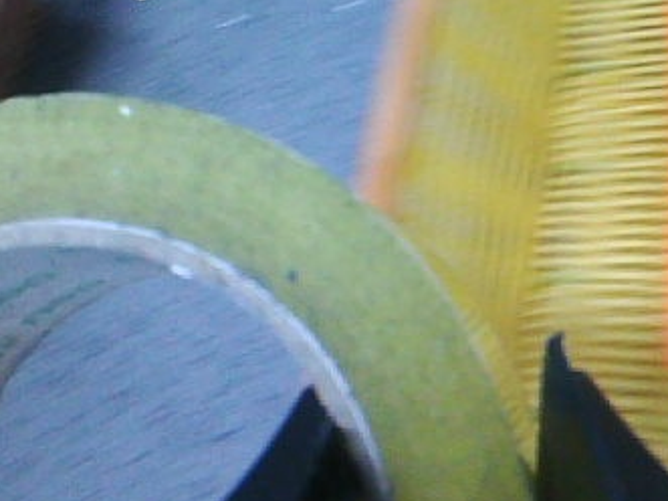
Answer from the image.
Input: Which is at less depth: the surface at 513,261 or the surface at 426,293?
[A] the surface at 513,261 [B] the surface at 426,293
Output: [B]
Input: depth check: the surface at 612,97 beyond the surface at 158,261?
[A] Yes [B] No
Output: [A]
Input: How far does the camera sit from the surface at 297,328?
[A] 138 mm [B] 69 mm [C] 196 mm [D] 98 mm
Output: [D]
Input: How far into the scene is the surface at 344,372, counting from the camera?
[A] 394 mm [B] 197 mm [C] 99 mm [D] 49 mm
Output: [C]
Input: Could you check if the surface at 218,277 is closer to the camera than 40 mm?
[A] No [B] Yes
Output: [A]
Input: How much is the distance from the surface at 612,97 to the surface at 344,372?
[A] 152 mm [B] 82 mm [C] 280 mm
Output: [C]
